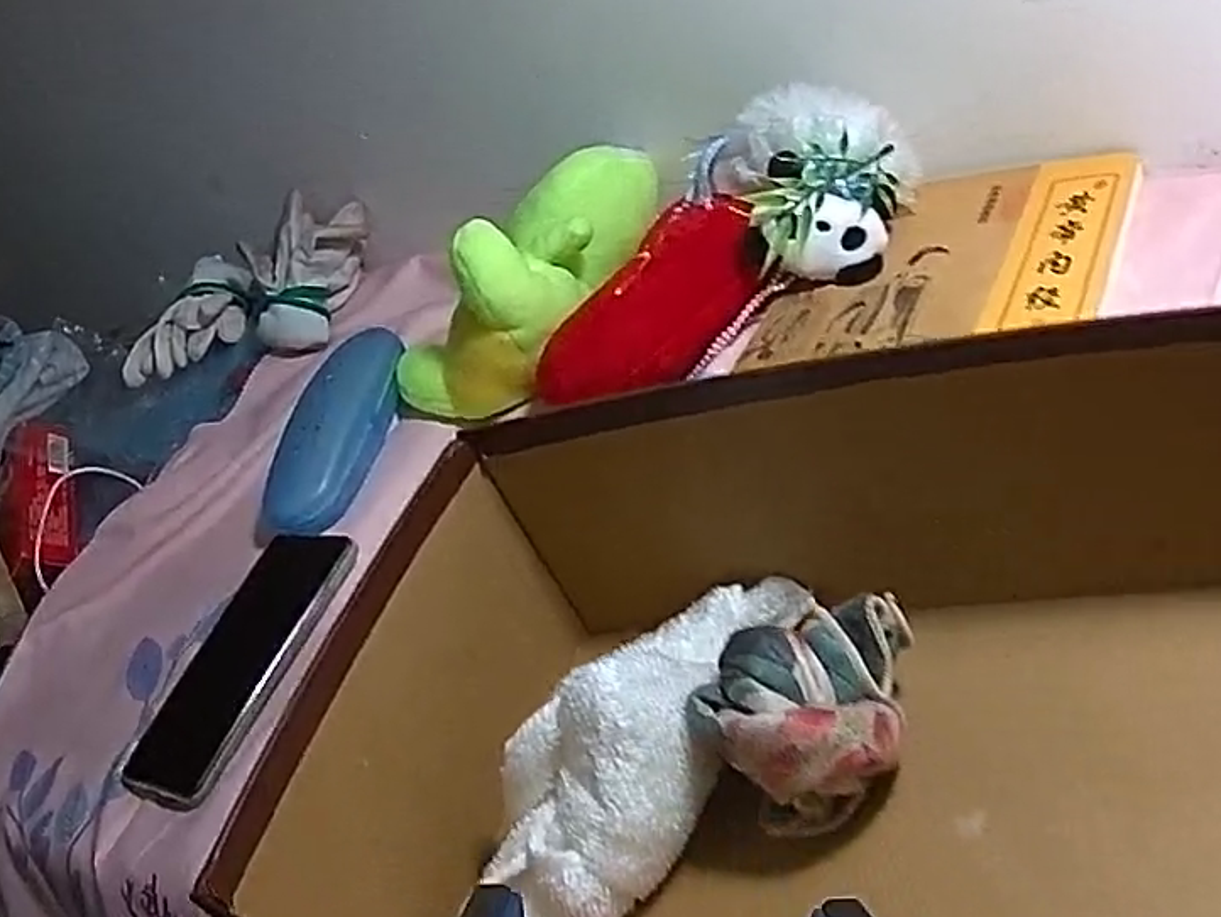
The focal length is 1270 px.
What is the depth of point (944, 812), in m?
0.388
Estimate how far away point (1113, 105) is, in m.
0.585
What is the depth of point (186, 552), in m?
0.766
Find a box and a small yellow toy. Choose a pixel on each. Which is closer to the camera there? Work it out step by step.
Box: at (1154, 543), depth ≈ 39.7 cm
Small yellow toy: at (591, 208), depth ≈ 69.4 cm
Comparison: 39.7 < 69.4
Closer to the camera: box
